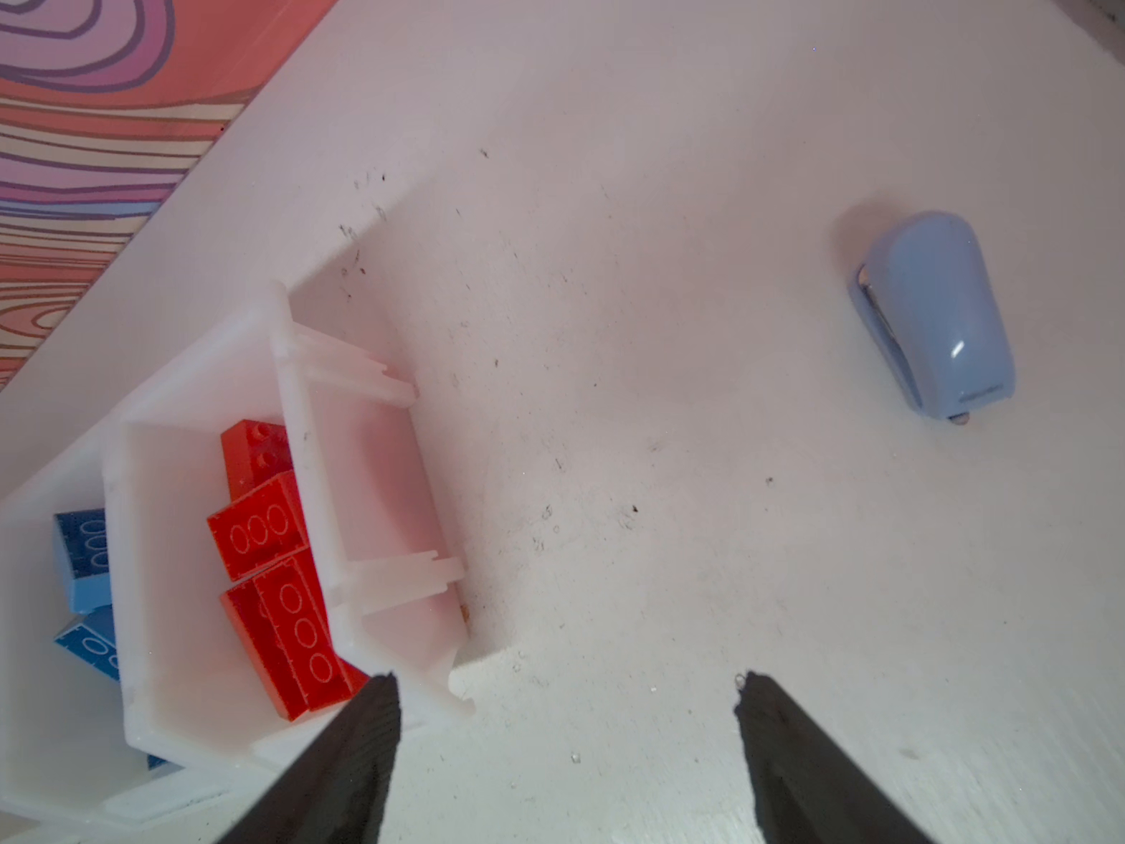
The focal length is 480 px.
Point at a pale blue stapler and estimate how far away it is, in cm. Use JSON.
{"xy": [918, 291], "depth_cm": 14.6}
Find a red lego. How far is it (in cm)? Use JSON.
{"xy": [258, 527], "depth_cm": 22.1}
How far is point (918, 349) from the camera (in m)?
0.152
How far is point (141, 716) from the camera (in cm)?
19.7
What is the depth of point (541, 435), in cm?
23.1
